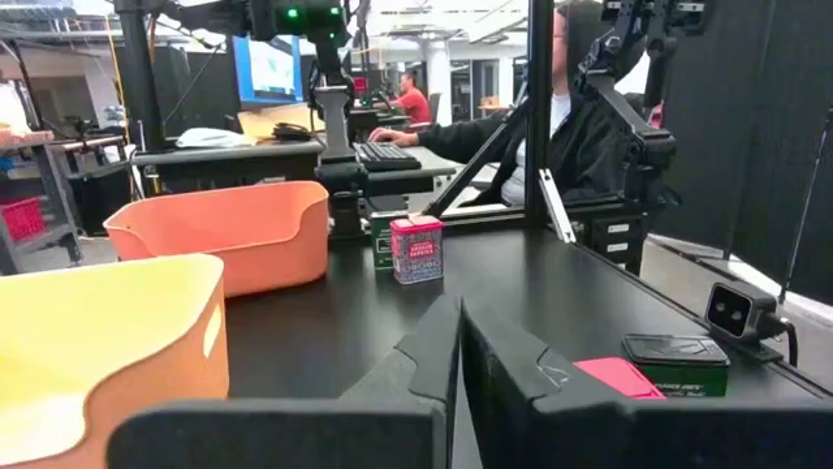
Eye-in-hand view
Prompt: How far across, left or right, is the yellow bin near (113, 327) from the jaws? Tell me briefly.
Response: Looks like 11.2 inches to the left.

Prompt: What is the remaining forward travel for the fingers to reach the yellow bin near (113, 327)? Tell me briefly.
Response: 8.9 inches from the fingertips.

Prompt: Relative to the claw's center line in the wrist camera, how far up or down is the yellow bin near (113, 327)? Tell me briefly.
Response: Around 5.8 inches down, I think.

